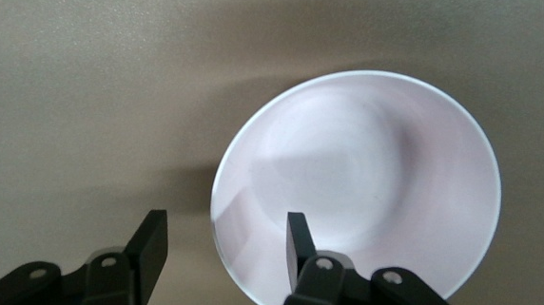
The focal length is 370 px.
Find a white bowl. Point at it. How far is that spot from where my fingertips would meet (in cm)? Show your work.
Where the fingertips would meet: at (226, 245), depth ≈ 16.4 cm
White bowl: at (386, 165), depth ≈ 18.6 cm
Forward = object depth - fingertip depth = 18.6 - 16.4 = 2.2 cm
Right of the fingertips ≈ 8.0 cm
Down from the fingertips ≈ -3.2 cm
Total distance = √(forward² + right² + down²) = √(2.2² + 8.0² + (-3.2)²) = 8.9 cm
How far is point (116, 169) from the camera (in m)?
0.19
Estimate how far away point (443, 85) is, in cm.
18.0
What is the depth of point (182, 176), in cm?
18.9
